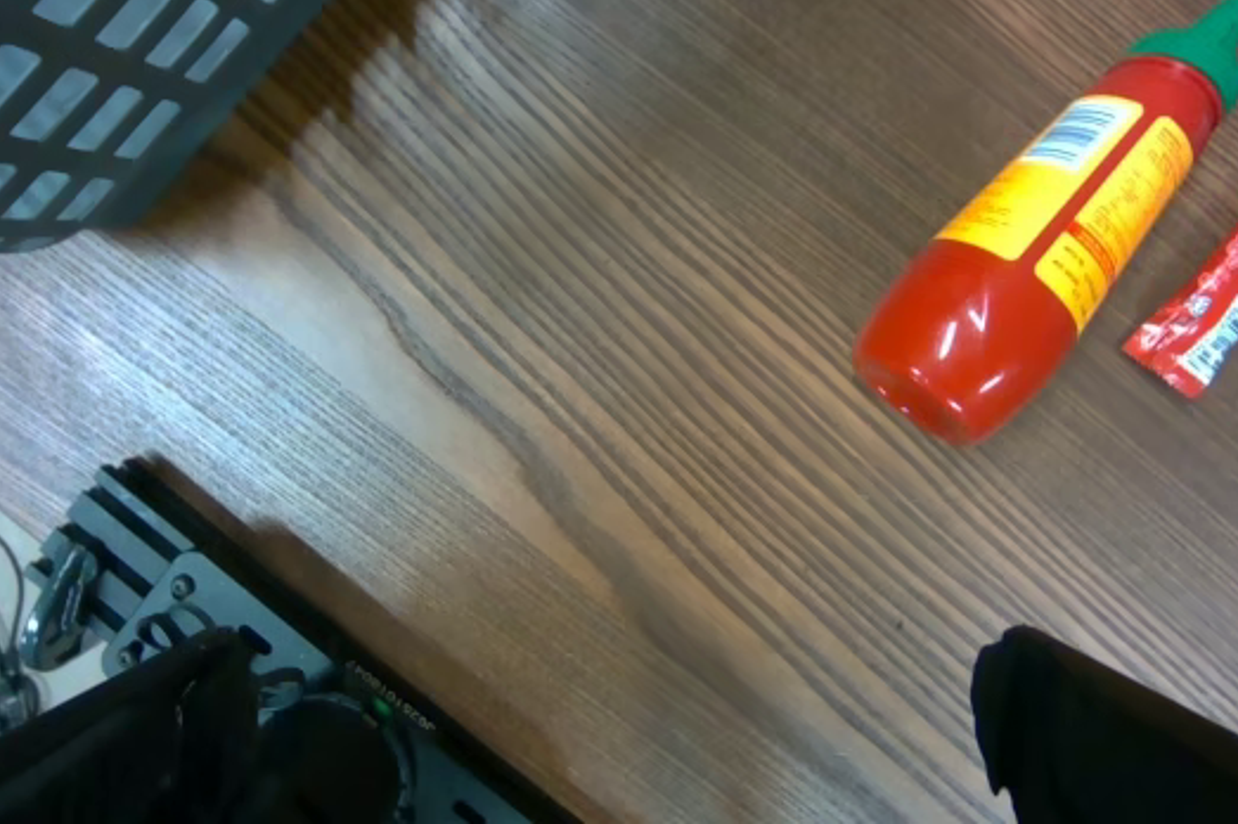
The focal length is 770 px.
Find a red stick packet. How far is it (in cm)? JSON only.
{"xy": [1201, 325], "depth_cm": 28.7}
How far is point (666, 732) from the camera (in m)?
0.328
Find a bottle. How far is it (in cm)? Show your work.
Location: (981, 318)
Endpoints: (1018, 156), (1133, 251)
Apparent size = √((1133 - 1018)² + (251 - 156)²) = 149 px
Actual size ≈ 5.0 cm
Distance from the camera = focal length · actual size / apparent size = 770 · 5.0 / 149 = 25.8 cm
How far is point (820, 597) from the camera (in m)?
0.319
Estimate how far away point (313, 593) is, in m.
0.331
